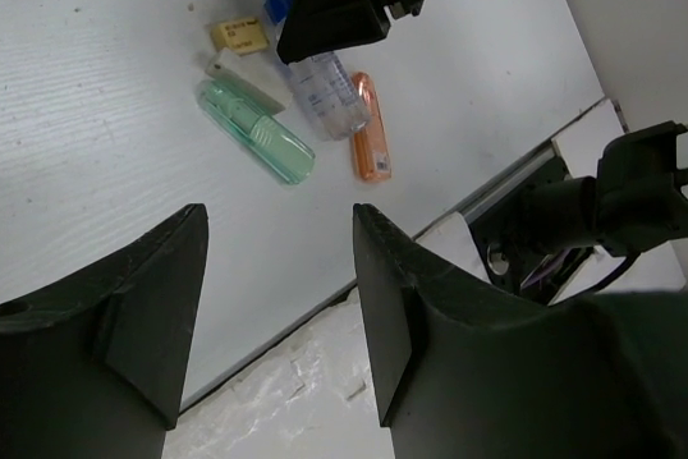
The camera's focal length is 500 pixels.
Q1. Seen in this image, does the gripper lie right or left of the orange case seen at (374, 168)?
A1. left

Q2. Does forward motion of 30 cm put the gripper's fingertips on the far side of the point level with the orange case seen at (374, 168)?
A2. yep

